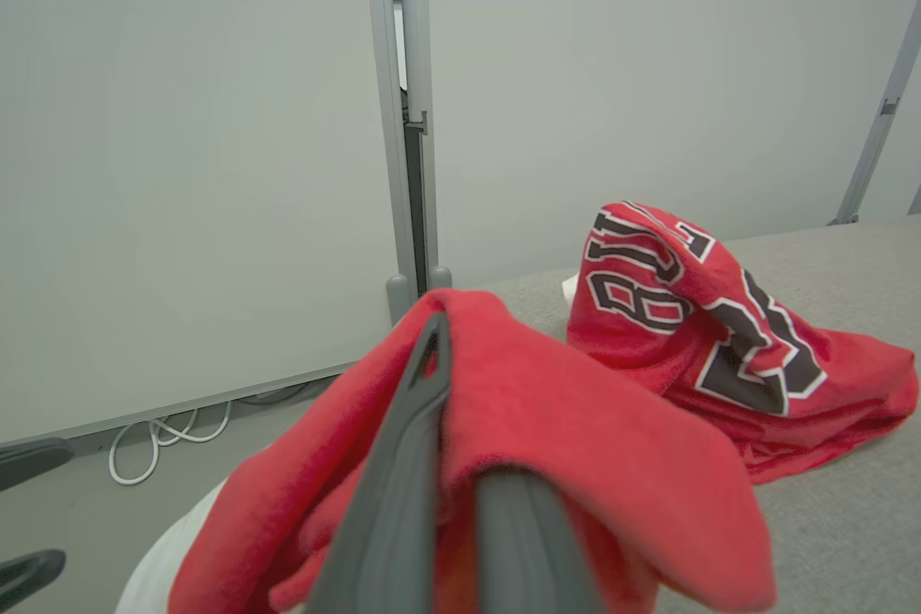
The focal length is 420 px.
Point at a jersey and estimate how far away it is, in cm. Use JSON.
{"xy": [684, 298], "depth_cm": 20.2}
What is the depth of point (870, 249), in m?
0.45
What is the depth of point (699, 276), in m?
0.19
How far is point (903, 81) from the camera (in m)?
0.89
